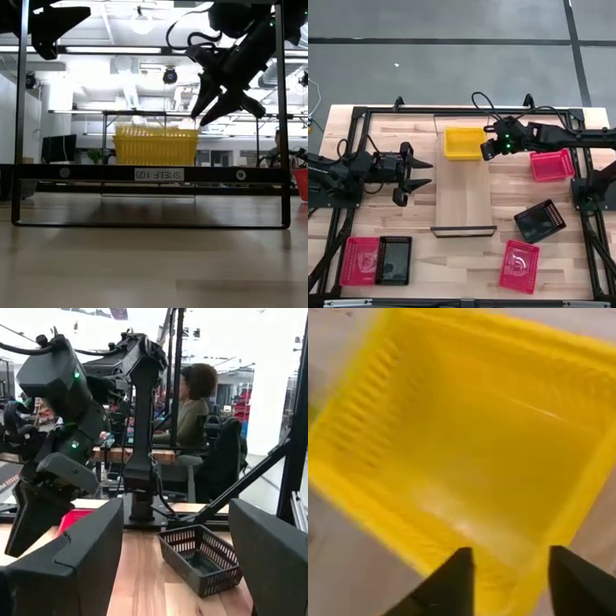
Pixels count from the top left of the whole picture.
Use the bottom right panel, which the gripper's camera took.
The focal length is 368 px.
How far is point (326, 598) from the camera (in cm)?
31.5
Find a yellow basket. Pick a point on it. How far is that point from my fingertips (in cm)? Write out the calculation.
Where the fingertips would meet: at (515, 563), depth ≈ 10.9 cm
Yellow basket: at (474, 453), depth ≈ 22.9 cm
Ahead = object depth − fingertip depth = 22.9 − 10.9 = 12.0 cm
Right of the fingertips ≈ -1.4 cm
Down from the fingertips ≈ -4.8 cm
Distance = √(ahead² + right² + down²) = √(12.0² + (-1.4)² + (-4.8)²) = 13.0 cm
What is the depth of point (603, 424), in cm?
18.2
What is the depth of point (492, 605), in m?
0.136
